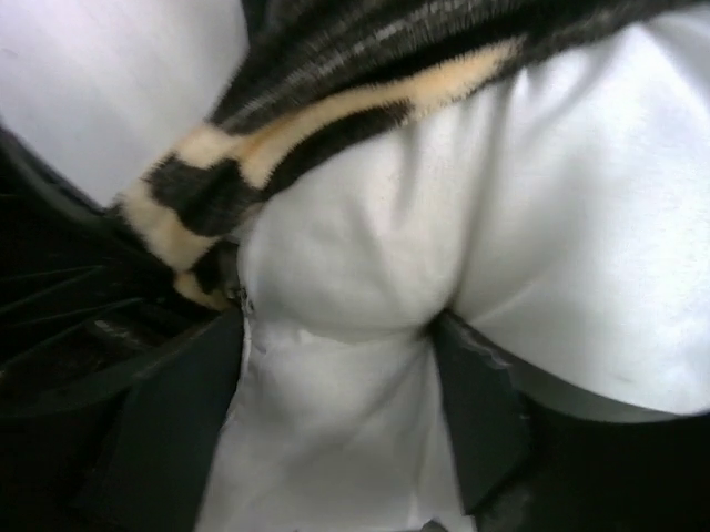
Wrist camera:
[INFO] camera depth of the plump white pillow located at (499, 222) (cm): 12
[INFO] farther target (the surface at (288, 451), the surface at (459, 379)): surface at (288, 451)
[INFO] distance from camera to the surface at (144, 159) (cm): 23
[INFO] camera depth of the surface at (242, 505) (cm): 16
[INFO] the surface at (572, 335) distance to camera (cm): 12
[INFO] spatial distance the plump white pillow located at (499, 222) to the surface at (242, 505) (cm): 14
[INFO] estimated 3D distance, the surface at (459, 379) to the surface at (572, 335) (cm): 4
